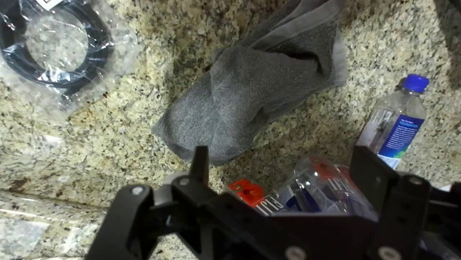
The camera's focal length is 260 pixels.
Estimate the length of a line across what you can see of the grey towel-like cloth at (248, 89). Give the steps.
Real size ~ 29.3 cm
Edges: (168, 145), (337, 27)
Size in pixels = sqrt((337 - 168)**2 + (145 - 27)**2) = 206 px
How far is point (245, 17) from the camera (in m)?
0.366
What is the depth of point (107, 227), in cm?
8.7
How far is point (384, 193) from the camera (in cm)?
12.7
